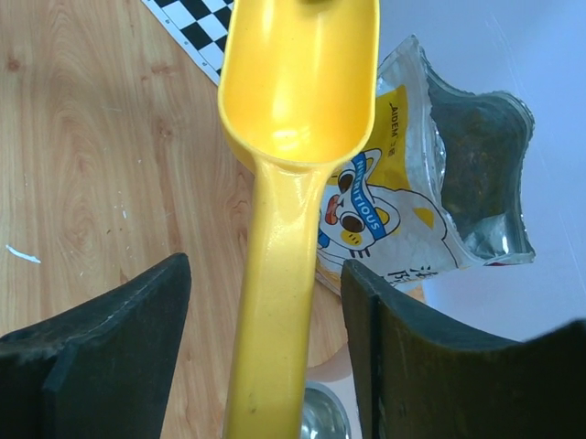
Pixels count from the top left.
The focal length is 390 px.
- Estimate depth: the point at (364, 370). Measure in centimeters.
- 11.0 centimeters.
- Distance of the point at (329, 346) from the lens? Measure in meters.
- 0.558 meters.
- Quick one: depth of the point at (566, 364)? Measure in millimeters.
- 38 millimeters.
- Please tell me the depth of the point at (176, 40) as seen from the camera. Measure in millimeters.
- 540 millimeters.
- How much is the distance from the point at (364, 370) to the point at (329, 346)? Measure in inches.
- 18.5 inches.
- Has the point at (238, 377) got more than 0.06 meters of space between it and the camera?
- Yes.
